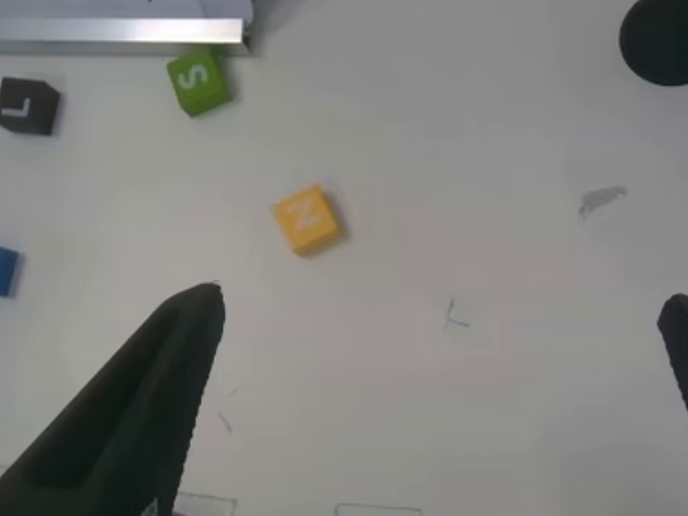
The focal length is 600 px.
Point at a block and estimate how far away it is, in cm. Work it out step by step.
Pixel: (26, 101)
Edge pixels: (24, 132), (31, 81)
Span in pixels = √((31 - 24)² + (132 - 81)²) = 51 px
Physical span ≈ 3.1 cm
Distance from the camera = focal length × physical span / span in pixels = 600 × 3.1 / 51 = 36.5 cm
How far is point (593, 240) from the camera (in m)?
0.335
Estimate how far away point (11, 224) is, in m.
0.372
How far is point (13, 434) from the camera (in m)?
0.359
